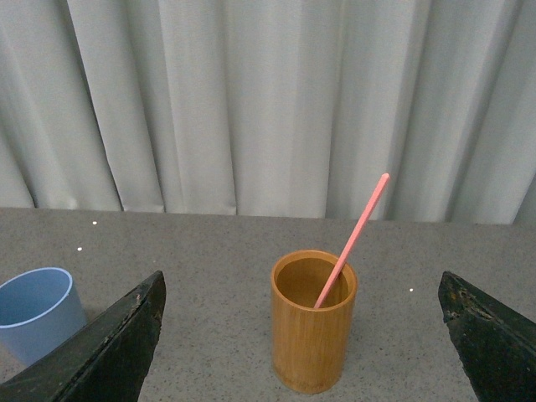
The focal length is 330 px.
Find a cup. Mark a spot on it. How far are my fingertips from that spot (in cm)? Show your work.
Where the fingertips would meet: at (294, 279), depth ≈ 10.0 cm
Cup: at (310, 337), depth ≈ 30.0 cm
Ahead = object depth - fingertip depth = 30.0 - 10.0 = 20.0 cm
Right of the fingertips ≈ 3.0 cm
Down from the fingertips ≈ 9.7 cm
Distance = √(ahead² + right² + down²) = √(20.0² + 3.0² + 9.7²) = 22.4 cm
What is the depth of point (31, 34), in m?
0.489
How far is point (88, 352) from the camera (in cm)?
6.7
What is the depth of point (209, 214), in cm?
64.0
